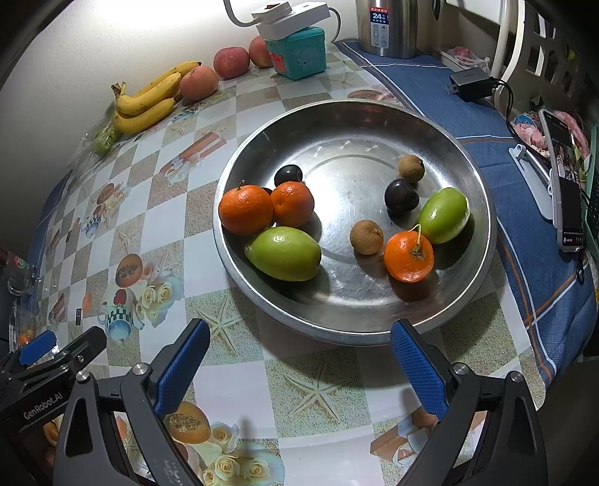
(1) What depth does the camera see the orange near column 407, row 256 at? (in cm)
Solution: 13.8
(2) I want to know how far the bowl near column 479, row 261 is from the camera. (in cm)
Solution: 12.5
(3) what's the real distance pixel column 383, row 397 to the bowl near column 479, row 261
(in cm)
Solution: 11.6
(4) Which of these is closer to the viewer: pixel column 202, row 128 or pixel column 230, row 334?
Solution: pixel column 230, row 334
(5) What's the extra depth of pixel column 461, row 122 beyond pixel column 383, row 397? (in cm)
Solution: 8.0
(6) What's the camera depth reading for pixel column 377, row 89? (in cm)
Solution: 24.9
